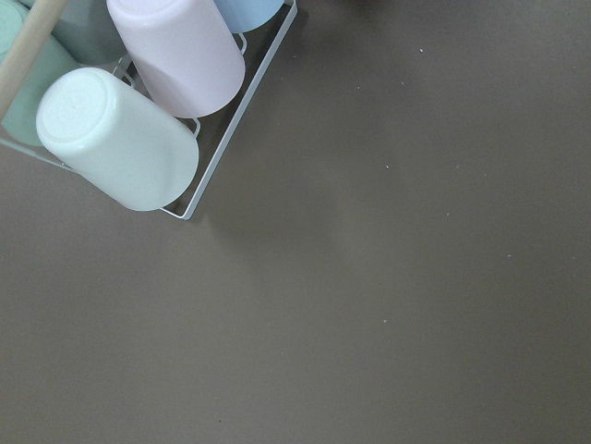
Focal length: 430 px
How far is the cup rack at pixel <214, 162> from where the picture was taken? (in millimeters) Roughly 399 mm.
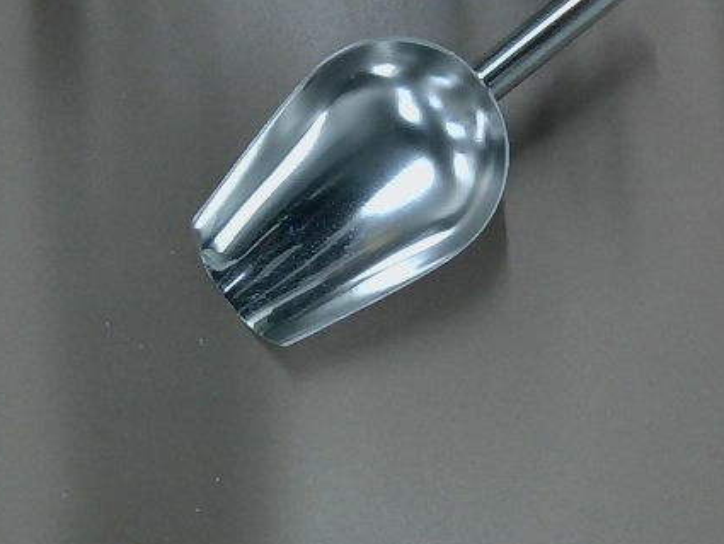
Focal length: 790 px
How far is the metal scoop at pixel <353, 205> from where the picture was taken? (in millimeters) Roughly 333 mm.
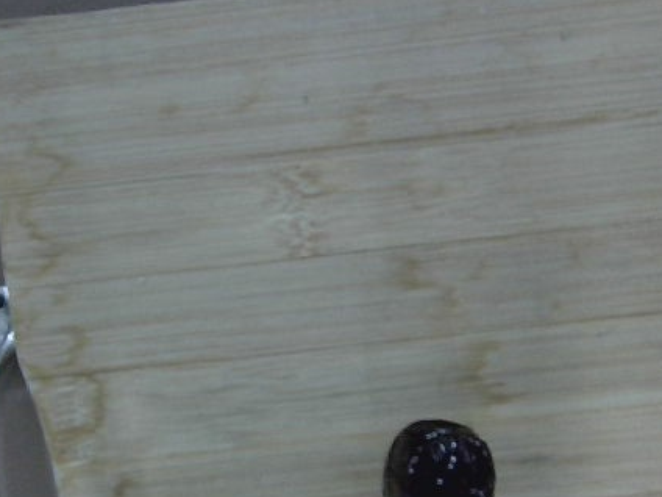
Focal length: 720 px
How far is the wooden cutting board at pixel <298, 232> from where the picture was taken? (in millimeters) Roughly 182 mm.
